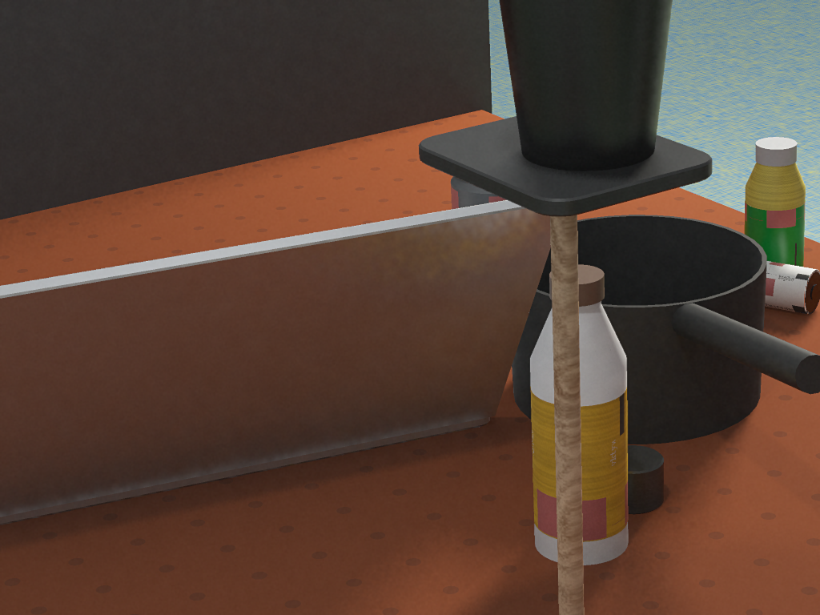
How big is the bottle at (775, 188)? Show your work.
True size ≈ 9.2 cm
Edges: (775, 137), (775, 262)
Size in the image = 262 - 137 = 125 px
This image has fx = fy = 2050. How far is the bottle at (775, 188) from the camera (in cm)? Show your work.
Depth = focal length · true size / size in the image = 2050 · 9.2 / 125 = 150.9 cm
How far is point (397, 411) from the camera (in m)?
1.286
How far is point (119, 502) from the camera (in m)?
1.258
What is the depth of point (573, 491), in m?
0.979
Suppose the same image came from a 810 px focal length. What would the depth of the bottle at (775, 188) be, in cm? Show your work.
Depth = focal length · true size / size in the image = 810 · 9.2 / 125 = 59.6 cm
